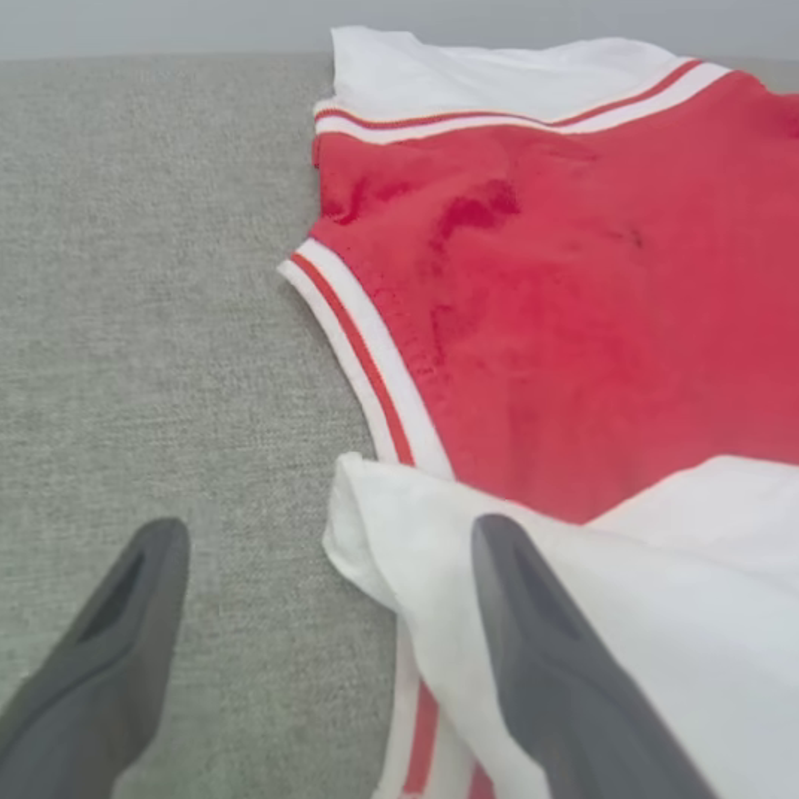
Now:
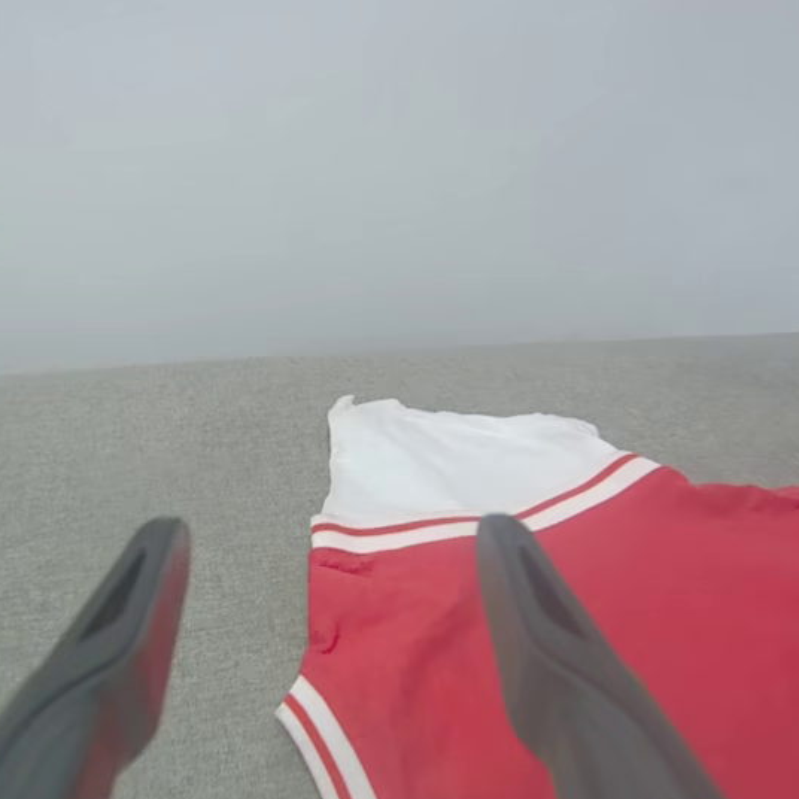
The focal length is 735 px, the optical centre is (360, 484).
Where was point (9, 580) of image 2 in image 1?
out of view
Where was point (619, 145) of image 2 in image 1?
out of view
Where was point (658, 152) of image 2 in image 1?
out of view
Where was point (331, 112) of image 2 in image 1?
out of view
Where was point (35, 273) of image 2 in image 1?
out of view
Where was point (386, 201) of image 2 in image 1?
out of view
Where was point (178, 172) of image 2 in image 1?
out of view
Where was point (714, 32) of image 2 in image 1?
out of view
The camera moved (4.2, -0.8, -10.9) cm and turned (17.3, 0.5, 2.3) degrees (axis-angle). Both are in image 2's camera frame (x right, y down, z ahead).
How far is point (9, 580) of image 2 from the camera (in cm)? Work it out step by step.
Match in image 1: out of view, so can't triangulate
Estimated depth ≈ 28.2 cm
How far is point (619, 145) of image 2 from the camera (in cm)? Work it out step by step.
Match in image 1: out of view, so can't triangulate
Estimated depth ≈ 62.6 cm
